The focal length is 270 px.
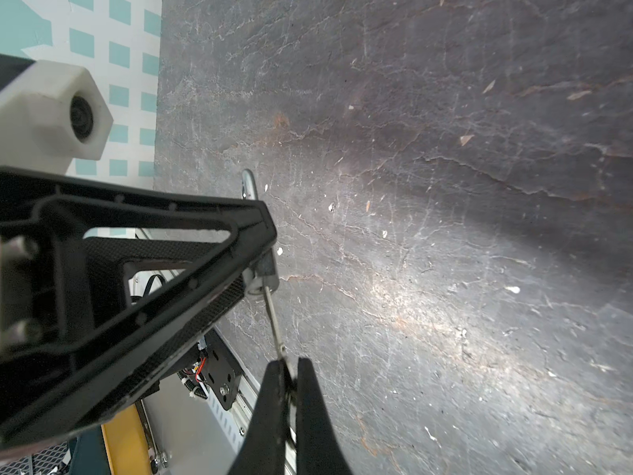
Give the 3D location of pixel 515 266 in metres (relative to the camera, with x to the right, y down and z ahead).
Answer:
(0.099, 0.013, 0.144)

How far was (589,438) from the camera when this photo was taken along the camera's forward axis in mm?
136

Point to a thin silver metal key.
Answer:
(274, 321)

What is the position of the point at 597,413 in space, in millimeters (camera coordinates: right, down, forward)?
(123, 72, 133)

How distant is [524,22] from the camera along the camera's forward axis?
0.425 feet

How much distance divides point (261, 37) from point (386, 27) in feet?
0.422

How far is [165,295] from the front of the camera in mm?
70

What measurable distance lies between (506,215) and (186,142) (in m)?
0.367

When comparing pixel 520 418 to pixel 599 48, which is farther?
pixel 520 418

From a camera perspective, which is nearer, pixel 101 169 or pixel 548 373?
pixel 548 373

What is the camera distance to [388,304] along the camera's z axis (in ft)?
0.623

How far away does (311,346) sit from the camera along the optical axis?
24.2 cm

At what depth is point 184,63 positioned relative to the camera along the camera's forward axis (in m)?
0.332

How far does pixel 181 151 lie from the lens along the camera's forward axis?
0.365 meters

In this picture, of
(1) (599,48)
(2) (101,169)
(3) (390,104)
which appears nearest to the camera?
(1) (599,48)

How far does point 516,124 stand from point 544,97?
13 mm

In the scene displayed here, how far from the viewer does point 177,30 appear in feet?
1.104

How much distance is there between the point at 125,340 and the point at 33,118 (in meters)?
0.101
